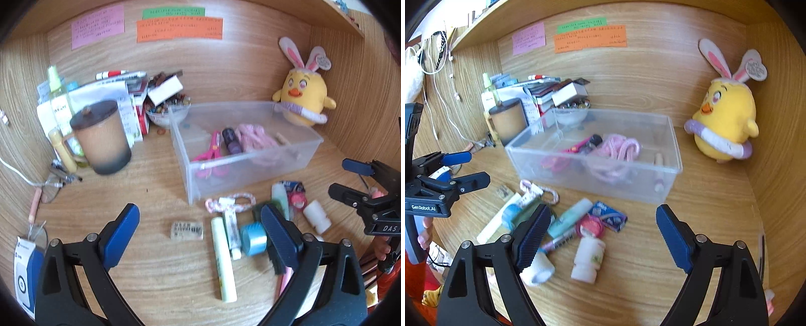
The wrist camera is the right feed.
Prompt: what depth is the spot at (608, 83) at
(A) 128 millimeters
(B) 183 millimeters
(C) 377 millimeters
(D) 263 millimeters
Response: C

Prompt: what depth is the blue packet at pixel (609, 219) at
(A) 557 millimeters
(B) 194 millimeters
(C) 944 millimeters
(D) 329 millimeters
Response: B

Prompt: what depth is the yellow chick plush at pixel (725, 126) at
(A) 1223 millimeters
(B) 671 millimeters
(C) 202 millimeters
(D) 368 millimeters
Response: C

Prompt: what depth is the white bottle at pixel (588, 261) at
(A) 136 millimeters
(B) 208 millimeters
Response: A

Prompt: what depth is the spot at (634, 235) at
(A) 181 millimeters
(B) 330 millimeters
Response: A

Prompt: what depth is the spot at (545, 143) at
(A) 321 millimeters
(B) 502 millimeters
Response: A

